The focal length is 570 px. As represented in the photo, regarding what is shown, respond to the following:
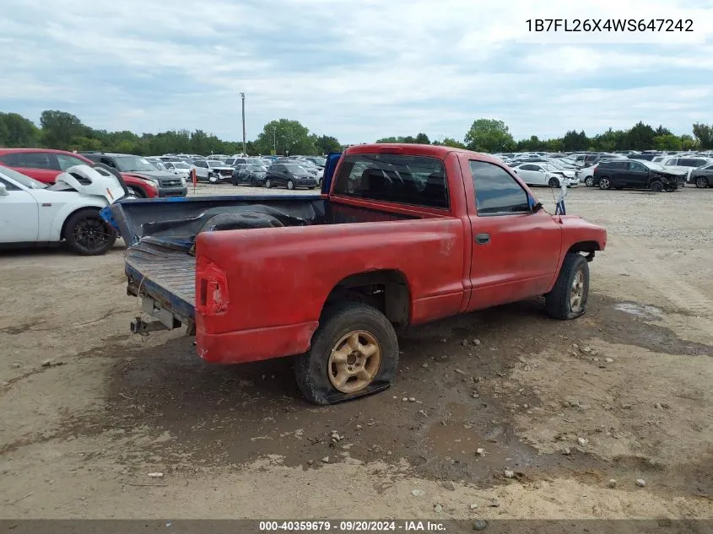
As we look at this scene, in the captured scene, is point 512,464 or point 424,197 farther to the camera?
point 424,197

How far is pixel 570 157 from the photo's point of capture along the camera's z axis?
47.4 metres

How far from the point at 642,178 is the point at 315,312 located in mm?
27912

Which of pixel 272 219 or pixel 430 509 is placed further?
pixel 272 219

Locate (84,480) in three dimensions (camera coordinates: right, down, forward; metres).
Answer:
(-1.48, 1.16, 3.11)

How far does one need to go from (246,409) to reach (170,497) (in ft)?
3.51

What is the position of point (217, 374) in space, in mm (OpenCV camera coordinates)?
(-1123, 871, 4598)

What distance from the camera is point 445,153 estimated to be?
473 cm

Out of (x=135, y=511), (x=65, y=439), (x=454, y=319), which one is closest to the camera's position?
(x=135, y=511)

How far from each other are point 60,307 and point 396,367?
13.8 ft

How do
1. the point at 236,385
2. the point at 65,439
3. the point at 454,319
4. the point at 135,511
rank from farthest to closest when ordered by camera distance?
the point at 454,319 > the point at 236,385 > the point at 65,439 > the point at 135,511

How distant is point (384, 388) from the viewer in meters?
4.26

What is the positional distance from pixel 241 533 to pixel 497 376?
259 cm

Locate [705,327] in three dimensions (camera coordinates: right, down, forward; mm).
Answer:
(3612, 628, 5895)

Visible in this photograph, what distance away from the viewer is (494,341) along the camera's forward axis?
545cm

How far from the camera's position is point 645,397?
13.9 ft

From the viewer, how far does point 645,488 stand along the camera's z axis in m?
3.11

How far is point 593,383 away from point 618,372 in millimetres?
378

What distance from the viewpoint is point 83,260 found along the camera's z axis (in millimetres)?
9062

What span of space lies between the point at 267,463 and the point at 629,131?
84.1 metres

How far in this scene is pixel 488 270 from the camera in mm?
4777

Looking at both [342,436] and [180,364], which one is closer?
[342,436]

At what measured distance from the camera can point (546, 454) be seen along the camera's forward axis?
3.46 m
